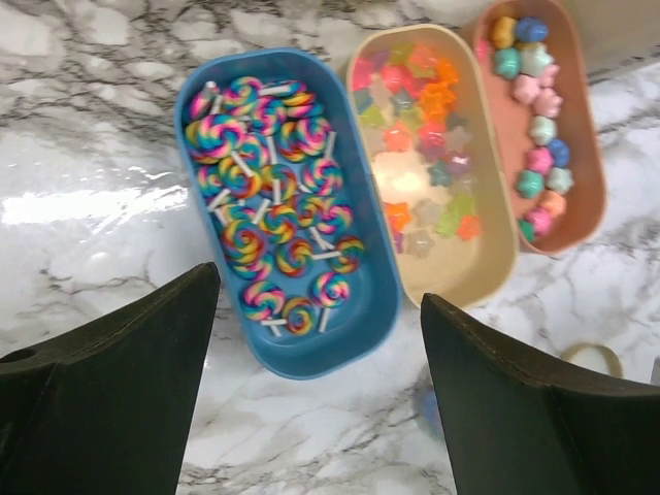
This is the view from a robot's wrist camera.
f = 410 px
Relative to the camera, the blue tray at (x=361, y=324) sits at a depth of 283 millimeters.
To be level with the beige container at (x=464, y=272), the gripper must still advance 111 millimeters.
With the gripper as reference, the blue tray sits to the right.
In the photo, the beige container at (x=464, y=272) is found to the right of the gripper.
